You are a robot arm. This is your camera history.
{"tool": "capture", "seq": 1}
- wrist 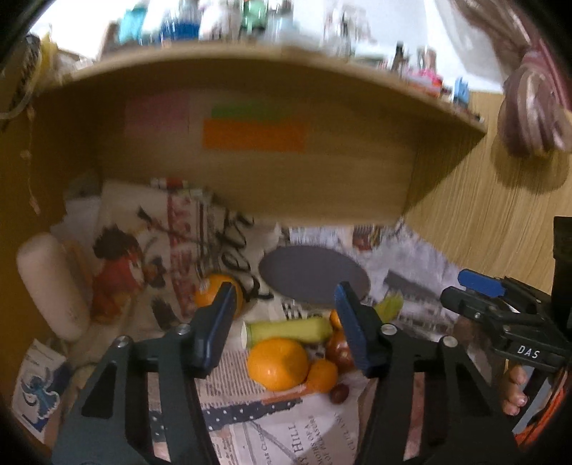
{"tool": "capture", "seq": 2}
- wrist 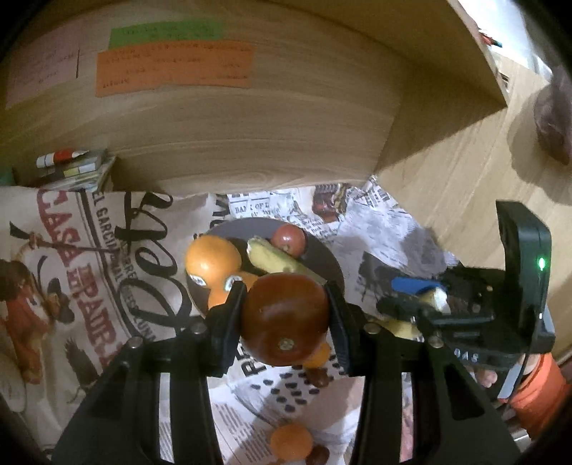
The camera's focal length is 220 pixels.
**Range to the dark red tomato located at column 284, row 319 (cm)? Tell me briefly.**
Its depth is about 9.0 centimeters.

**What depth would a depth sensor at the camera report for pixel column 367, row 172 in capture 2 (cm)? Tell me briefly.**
46.1 centimeters.

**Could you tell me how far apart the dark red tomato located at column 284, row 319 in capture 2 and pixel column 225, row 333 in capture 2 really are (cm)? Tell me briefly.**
Around 2.6 centimeters, point to point.

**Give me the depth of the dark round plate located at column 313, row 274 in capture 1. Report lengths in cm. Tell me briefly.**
39.2 centimeters, roughly.

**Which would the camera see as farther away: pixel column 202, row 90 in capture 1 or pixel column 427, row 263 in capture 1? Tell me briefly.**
I think pixel column 427, row 263 in capture 1.

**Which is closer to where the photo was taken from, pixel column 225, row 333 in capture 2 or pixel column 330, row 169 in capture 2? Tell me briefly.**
Pixel column 225, row 333 in capture 2 is closer to the camera.

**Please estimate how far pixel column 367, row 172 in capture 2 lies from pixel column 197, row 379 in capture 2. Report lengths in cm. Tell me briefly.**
About 49.4 centimeters apart.

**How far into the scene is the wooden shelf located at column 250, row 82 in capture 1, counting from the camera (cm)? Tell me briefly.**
I'd say 30.4 centimeters.

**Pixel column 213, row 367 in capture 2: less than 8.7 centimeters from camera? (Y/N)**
Y.

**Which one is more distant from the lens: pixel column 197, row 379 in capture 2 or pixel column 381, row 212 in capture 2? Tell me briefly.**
Pixel column 381, row 212 in capture 2 is further.

